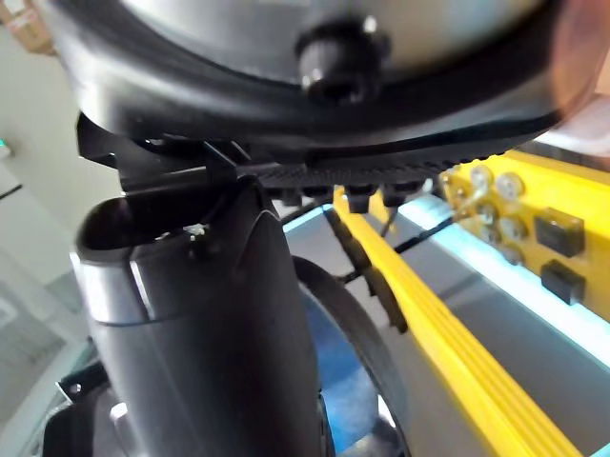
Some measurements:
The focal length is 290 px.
| the spot at 177,225 z distance from camera (mm) | 65 |
| more distant of the spot at 260,311 / the spot at 341,59 | spot at 260,311 |
| depth reading for the spot at 237,310 (mm) | 62 |
| which nearer the spot at 291,320 vs the spot at 263,57 | spot at 263,57 |
